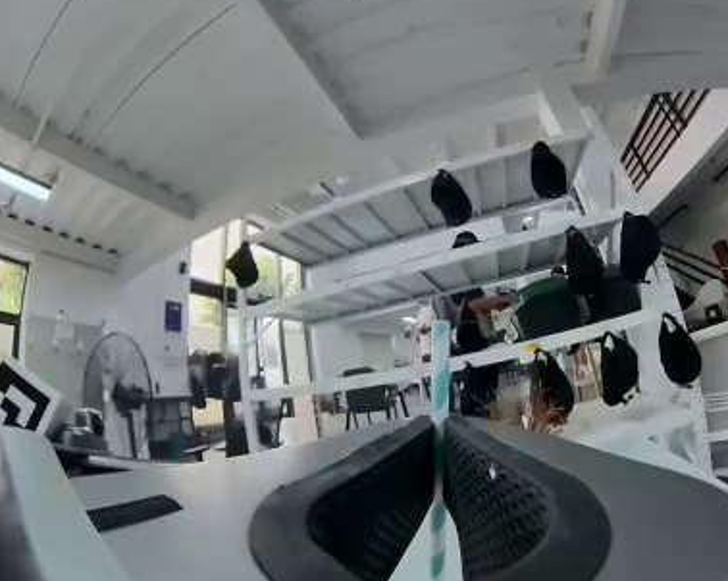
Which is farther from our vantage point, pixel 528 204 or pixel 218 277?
pixel 218 277

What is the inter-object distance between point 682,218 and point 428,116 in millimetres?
5652

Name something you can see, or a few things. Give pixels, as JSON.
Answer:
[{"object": "thin striped straw", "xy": [436, 366]}]

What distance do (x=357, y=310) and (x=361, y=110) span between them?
151.3 centimetres

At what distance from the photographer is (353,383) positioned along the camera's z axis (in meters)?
1.226

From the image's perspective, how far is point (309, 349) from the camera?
727.5 cm

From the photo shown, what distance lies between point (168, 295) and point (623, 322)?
5199mm

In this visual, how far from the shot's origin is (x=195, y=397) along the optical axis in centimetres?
412.2

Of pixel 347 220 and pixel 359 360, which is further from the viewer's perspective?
pixel 359 360

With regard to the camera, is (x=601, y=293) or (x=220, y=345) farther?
(x=220, y=345)

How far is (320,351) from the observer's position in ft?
23.477

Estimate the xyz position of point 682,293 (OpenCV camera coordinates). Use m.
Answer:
(5.680, 0.134, 3.297)

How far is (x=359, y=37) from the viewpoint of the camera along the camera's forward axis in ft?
4.788

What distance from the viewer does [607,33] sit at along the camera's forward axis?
3.397 ft

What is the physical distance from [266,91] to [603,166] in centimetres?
212.0

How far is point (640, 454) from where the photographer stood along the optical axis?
473 mm

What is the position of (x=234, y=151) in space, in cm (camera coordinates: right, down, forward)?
(-113.5, -114.5, 230.5)

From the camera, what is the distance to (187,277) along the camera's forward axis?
4593mm
